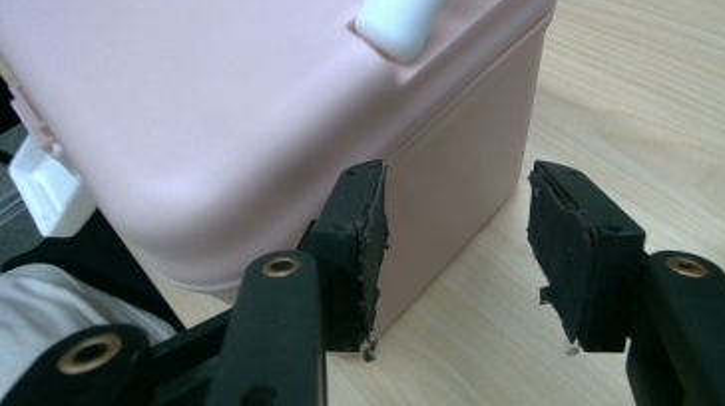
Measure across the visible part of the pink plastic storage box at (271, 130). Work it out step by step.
Actual span ≈ 18.3 cm
Edges: (30, 130), (526, 130)
Span in the image = 526 - 30 = 496 px
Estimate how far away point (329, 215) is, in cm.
7.5
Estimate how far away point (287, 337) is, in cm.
5.4
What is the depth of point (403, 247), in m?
0.17
